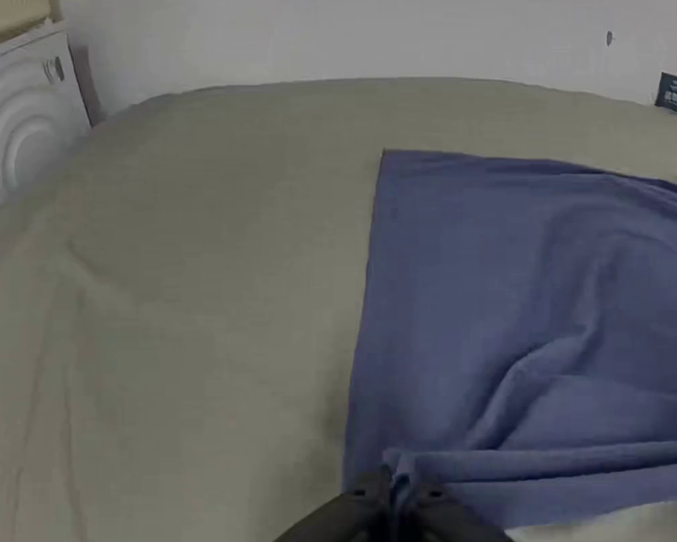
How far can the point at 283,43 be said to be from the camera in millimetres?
969

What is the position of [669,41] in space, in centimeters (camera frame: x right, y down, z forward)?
(96.1, -75.9, 73.9)

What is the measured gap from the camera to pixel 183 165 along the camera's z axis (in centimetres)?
53.7

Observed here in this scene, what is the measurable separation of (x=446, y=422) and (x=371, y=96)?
731 millimetres

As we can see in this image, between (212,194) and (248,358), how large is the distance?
258 millimetres

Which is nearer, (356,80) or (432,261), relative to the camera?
(432,261)

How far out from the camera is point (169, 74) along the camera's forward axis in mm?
1039

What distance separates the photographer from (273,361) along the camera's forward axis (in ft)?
0.822

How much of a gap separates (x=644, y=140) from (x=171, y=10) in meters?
1.249

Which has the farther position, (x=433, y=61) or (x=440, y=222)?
(x=433, y=61)

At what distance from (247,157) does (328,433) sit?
1.403 ft

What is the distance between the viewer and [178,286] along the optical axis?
0.321 metres

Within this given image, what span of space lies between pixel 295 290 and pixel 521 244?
18.5 cm

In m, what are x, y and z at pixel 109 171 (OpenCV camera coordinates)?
(-0.395, -0.175, 0.582)

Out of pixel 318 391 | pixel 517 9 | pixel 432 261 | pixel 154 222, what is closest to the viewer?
pixel 318 391

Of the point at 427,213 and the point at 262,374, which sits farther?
the point at 427,213

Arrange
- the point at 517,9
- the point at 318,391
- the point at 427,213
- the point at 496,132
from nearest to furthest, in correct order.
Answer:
1. the point at 318,391
2. the point at 427,213
3. the point at 496,132
4. the point at 517,9

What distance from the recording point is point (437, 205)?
34.9cm

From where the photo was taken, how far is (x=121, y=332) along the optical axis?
0.945 ft

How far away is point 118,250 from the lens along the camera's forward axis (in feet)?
1.249

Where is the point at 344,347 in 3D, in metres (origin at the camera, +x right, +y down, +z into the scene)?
(0.003, 0.051, 0.252)

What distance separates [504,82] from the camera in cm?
92.5

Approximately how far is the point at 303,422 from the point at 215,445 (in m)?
0.056
